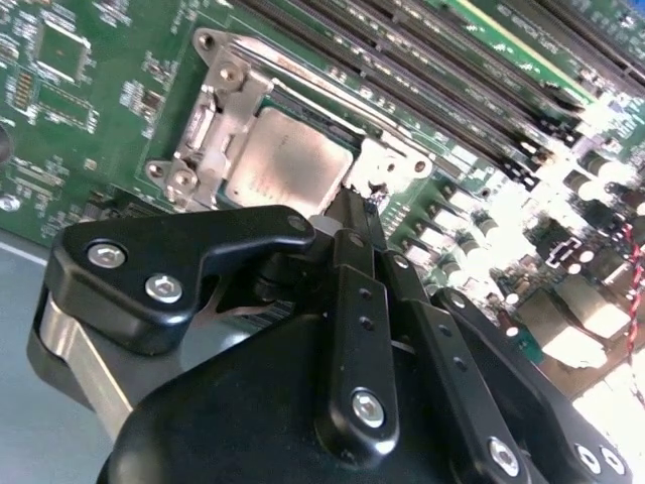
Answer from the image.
What is the distance between point (106, 391) and point (475, 201), measured point to point, in inches? A rough figure will do.
Answer: 6 in.
Which of point (106, 391) and point (203, 301) is at the front, depth-wise?
Answer: Point (106, 391).
What's the z-distance of point (15, 144) from the camera, in inches? A rough figure will do.
Answer: 6 in.
